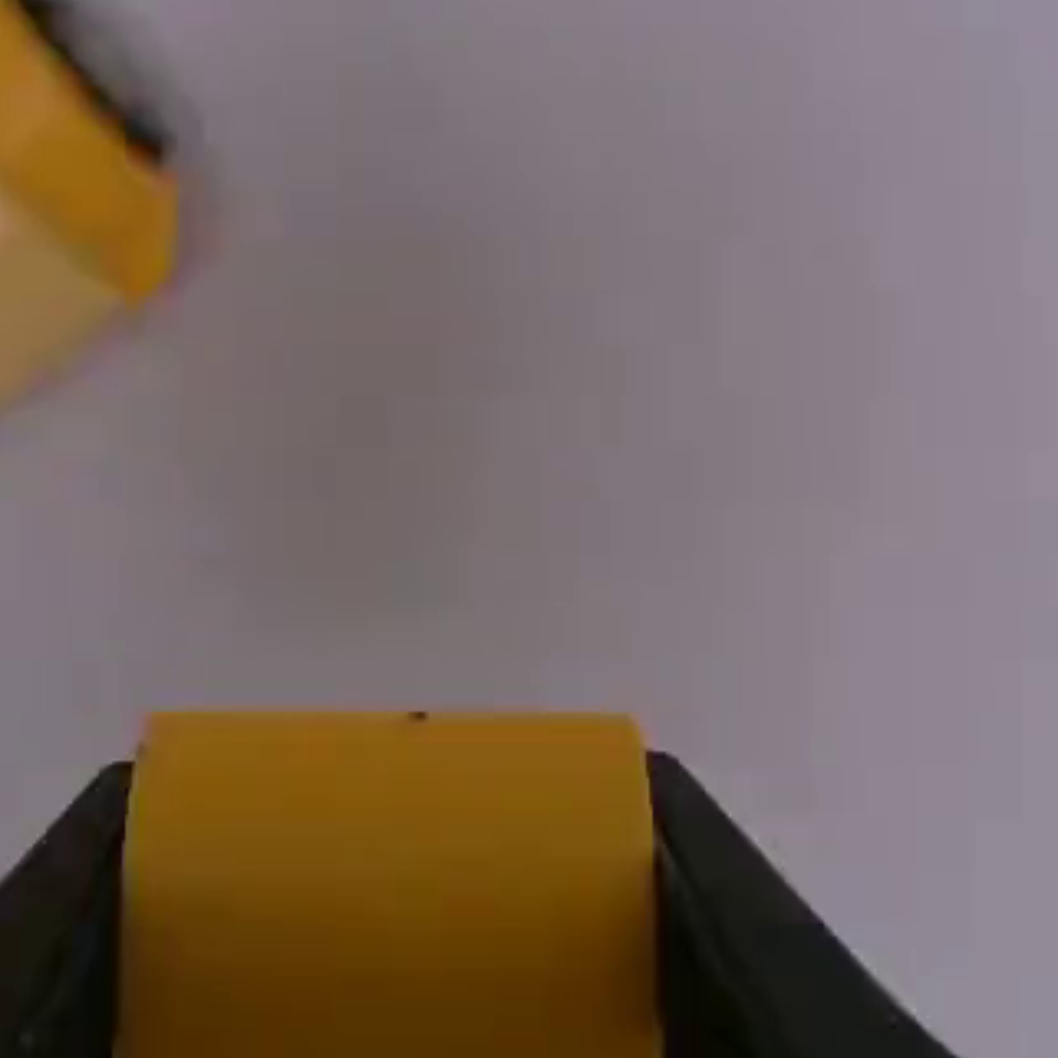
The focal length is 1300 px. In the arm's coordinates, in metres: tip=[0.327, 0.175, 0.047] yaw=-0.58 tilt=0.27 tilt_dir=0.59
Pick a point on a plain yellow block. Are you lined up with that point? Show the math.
Plain yellow block: pixel (390, 940)
Spot straight below the gripper: (402, 831)
Gap right in the picture: about -0.002 m
Gap up in the picture: about 0.003 m
Picture right, in the arm's axes = (cos(yaw), sin(yaw)) = (cos(-0.58), sin(-0.58)) = (0.836, -0.548)
Picture up, in the arm's axes = (-sin(yaw), cos(yaw)) = (0.548, 0.836)
Move = gap right * picture right + gap up * picture up = -0.002 * (0.836, -0.548) + 0.003 * (0.548, 0.836) = (0.000, 0.004) m
Goal = tip + move = (0.327, 0.175) + (0.000, 0.004) = (0.327, 0.179) m
Distance to move = sqrt(0.000^2 + 0.004^2) = 0.004 m
Lined up (within 0.02 m)? 0.004 < 0.02, so yes
